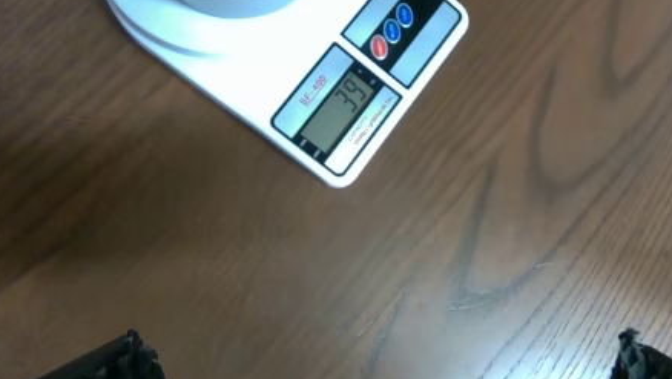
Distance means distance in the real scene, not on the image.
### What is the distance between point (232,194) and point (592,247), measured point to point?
I'd say 24.3 cm.

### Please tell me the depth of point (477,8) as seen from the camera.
Somewhere near 35.0 cm.

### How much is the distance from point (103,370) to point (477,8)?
Just about 33.8 cm.

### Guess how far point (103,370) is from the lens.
Somewhere near 8.7 cm.

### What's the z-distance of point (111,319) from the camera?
Roughly 30.4 cm from the viewpoint.

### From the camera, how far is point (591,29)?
I'd say 35.2 cm.

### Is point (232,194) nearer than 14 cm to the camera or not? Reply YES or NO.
NO

